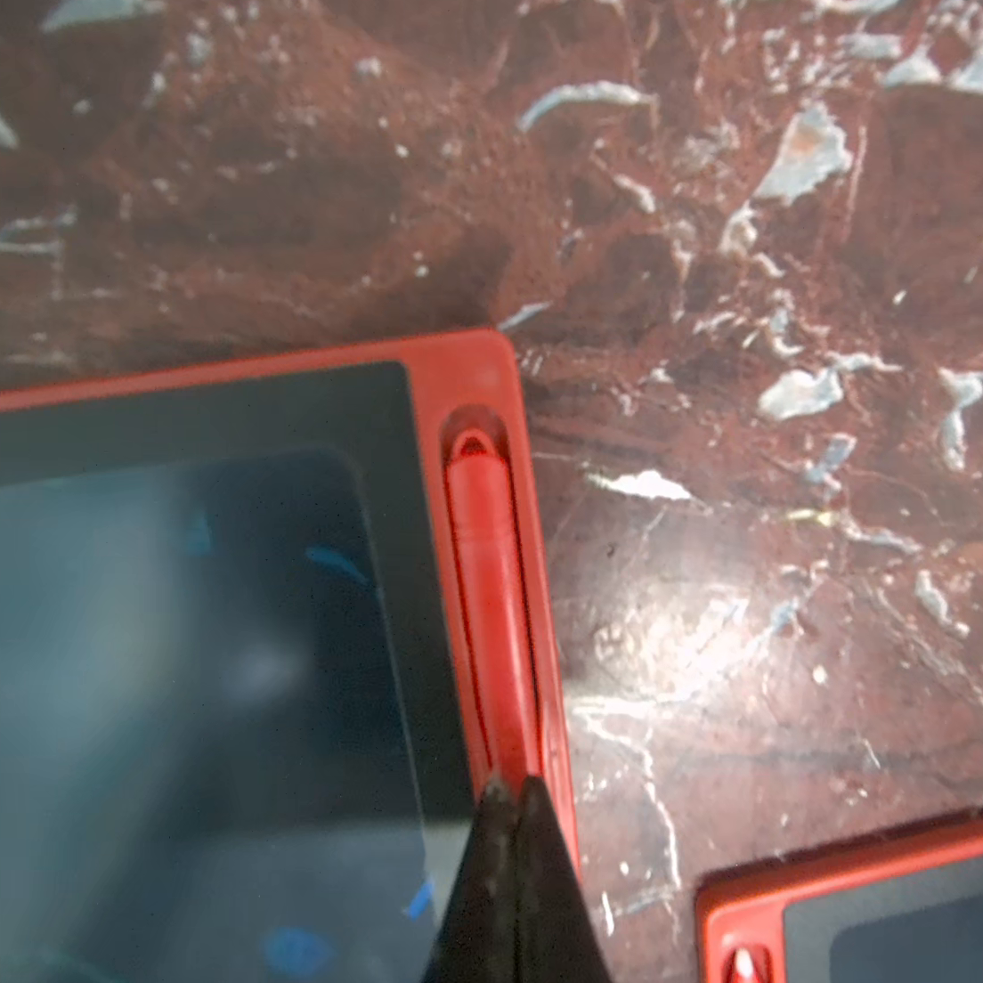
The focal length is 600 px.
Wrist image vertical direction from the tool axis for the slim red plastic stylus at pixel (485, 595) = Up.
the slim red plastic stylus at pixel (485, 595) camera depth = 89 mm.
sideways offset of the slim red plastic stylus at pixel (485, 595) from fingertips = Left 4 mm.
